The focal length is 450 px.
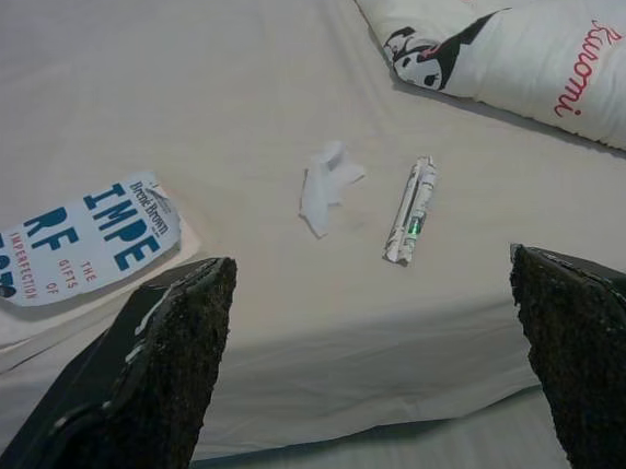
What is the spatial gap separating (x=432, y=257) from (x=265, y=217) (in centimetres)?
18.2

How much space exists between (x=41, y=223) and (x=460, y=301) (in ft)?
1.42

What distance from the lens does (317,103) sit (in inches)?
23.94

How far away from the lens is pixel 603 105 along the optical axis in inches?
19.74

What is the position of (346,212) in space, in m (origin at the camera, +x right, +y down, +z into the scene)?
(0.037, -0.023, 0.489)

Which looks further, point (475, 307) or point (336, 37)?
point (336, 37)

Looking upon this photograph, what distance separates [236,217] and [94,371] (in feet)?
1.40

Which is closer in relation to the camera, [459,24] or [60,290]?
[60,290]

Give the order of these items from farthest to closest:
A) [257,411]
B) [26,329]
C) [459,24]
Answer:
[459,24], [257,411], [26,329]

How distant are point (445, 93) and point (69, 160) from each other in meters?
0.48

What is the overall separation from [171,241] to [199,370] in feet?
1.19

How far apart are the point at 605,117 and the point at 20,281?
642 millimetres

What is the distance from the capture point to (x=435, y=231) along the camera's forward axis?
1.556 ft

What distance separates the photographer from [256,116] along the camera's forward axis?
0.59 metres

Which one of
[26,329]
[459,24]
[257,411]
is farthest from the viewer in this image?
[459,24]

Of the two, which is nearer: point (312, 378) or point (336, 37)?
point (312, 378)

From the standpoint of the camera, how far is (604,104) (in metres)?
0.50

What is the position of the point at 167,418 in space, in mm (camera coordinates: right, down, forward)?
(-22, 29, 71)

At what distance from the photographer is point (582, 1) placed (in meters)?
0.56

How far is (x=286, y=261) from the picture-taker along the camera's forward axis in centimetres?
45.6

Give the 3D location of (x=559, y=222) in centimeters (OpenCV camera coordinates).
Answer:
(27.1, -1.3, 47.9)

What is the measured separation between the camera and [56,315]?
1.339 feet

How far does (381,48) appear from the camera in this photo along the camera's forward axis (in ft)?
2.25
